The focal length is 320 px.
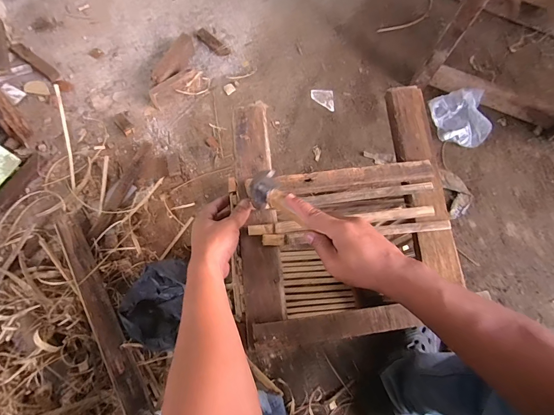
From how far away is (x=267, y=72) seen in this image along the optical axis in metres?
1.034

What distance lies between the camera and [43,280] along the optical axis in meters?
0.703

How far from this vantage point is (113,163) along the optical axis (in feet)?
2.846

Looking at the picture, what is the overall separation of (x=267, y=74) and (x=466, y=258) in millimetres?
795

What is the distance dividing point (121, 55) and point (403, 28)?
3.103 feet

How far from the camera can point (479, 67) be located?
1.138 m

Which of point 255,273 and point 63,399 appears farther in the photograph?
point 63,399

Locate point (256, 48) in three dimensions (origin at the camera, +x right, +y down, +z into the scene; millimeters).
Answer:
(-72, -521, 1066)

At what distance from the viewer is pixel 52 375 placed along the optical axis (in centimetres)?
60.2

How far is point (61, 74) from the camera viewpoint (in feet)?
3.128

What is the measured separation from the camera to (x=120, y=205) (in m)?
0.815

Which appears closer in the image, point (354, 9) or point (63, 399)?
point (63, 399)

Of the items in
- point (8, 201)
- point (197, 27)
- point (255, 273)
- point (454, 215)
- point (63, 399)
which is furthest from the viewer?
point (197, 27)

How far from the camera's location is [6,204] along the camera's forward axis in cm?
78.3

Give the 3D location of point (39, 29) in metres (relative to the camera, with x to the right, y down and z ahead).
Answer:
(-0.764, -0.572, 1.001)

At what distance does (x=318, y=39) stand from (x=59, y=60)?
32.73 inches

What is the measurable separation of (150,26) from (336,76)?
63.4 cm

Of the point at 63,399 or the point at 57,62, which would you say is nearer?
the point at 63,399

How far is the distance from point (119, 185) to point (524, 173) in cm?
118.0

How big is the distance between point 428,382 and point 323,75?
882 millimetres

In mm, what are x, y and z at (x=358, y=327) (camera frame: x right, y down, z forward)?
(106, 159, 418)

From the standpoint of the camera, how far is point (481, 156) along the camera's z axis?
3.296 ft

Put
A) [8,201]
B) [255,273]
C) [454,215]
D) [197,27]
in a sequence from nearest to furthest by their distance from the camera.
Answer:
1. [255,273]
2. [8,201]
3. [454,215]
4. [197,27]
